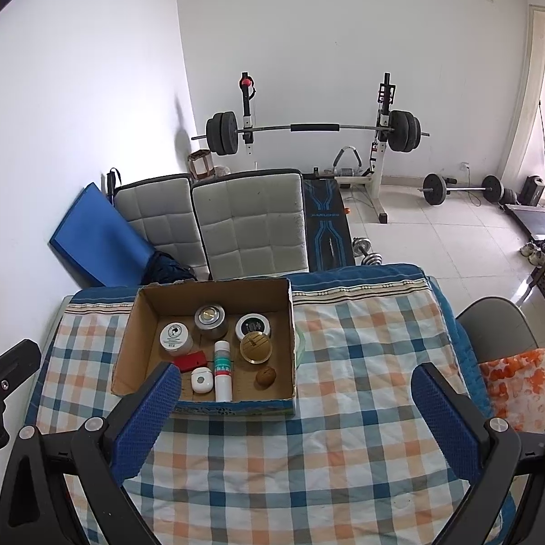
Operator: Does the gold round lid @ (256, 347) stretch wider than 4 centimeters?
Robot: yes
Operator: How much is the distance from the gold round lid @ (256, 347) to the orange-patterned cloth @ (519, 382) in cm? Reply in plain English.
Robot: Looks like 56.8 centimeters.
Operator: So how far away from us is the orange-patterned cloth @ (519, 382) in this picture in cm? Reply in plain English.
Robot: I'd estimate 41.4 centimeters.
